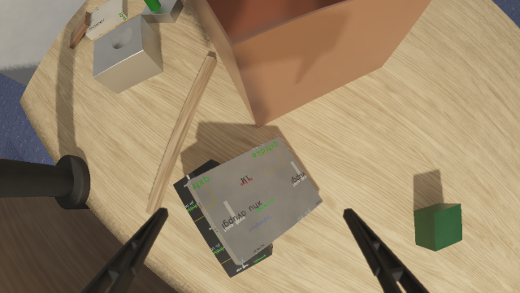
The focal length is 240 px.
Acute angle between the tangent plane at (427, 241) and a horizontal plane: 90°
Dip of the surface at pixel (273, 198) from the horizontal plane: 30°
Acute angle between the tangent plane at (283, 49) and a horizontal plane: 90°
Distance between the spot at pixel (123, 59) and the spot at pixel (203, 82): 11.6 cm
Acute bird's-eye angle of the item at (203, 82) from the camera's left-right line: 70°
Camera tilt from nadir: 11°
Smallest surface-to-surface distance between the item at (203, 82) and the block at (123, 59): 6.8 cm
